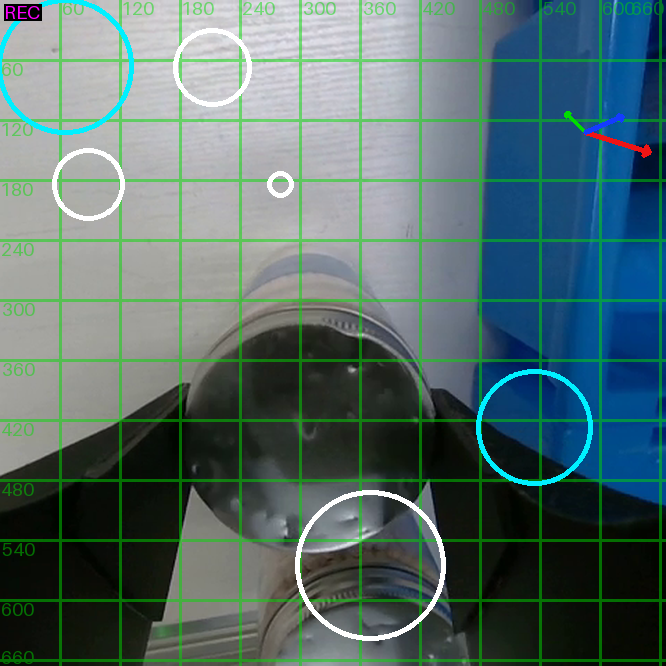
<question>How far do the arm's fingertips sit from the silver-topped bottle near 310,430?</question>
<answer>30 mm</answer>
